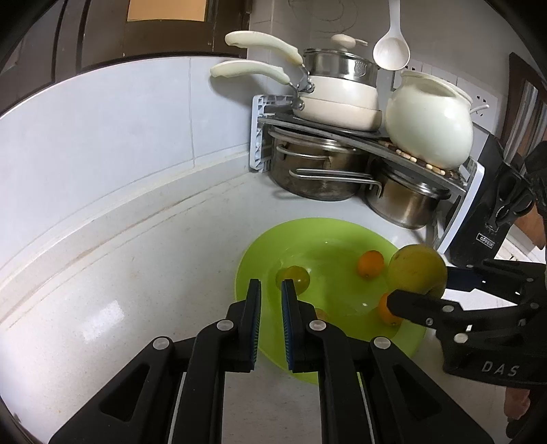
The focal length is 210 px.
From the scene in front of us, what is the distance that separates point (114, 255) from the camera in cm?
23.3

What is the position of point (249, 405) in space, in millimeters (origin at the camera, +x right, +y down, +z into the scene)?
(-18, 140, 126)

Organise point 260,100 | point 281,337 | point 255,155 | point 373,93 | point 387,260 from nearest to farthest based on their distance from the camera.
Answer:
point 281,337 → point 387,260 → point 373,93 → point 260,100 → point 255,155

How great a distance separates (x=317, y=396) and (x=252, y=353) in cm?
12.0

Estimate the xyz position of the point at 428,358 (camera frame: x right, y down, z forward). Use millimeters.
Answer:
(172, 138, 148)

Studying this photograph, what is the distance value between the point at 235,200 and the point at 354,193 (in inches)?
8.94

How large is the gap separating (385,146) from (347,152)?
2.49 inches

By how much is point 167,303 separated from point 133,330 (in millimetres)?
50

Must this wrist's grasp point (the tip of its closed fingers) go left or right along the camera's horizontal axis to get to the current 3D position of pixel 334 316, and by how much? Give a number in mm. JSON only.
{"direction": "right", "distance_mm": 65}

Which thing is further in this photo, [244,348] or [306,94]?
[306,94]

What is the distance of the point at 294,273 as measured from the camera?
205mm

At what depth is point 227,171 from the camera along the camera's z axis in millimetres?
399

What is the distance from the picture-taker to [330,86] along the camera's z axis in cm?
27.0

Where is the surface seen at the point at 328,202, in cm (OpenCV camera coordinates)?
(10.5, -5.4, 37.4)

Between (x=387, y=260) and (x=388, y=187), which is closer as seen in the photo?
(x=387, y=260)

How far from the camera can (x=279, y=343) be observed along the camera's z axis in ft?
0.52

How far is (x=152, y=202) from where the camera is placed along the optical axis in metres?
0.30

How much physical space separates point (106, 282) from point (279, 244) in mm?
229

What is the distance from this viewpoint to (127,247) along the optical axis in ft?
0.82

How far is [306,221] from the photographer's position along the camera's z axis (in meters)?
0.29

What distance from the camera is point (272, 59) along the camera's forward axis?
0.34 metres

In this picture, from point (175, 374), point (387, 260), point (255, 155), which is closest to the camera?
point (175, 374)

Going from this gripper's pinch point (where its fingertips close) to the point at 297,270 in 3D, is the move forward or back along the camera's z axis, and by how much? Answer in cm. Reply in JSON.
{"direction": "forward", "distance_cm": 7.7}

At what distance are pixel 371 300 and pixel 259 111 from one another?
14.26 inches

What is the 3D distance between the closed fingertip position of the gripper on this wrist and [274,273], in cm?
9.9

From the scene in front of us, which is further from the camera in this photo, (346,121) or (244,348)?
(346,121)

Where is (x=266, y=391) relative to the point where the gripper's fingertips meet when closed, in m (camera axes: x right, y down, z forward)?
(-0.003, 0.098, 0.006)
